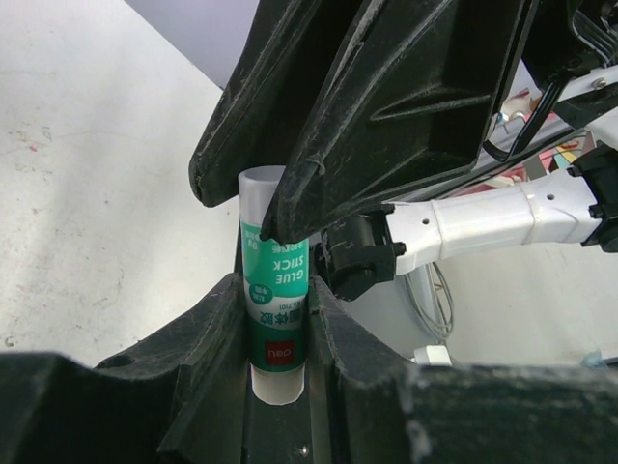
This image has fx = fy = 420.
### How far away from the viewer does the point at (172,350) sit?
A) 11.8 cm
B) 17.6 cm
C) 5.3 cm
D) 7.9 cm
D

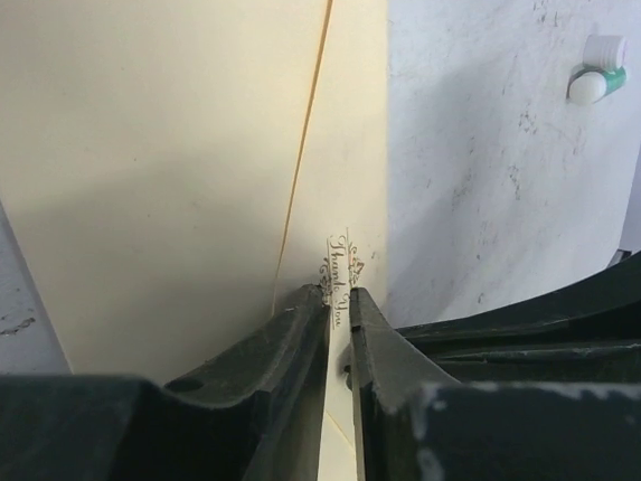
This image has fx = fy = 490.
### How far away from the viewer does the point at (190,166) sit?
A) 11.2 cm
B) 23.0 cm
A

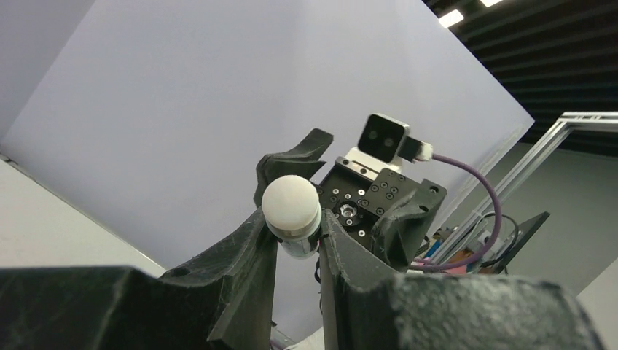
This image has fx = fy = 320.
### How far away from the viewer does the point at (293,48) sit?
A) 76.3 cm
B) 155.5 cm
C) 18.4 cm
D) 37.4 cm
A

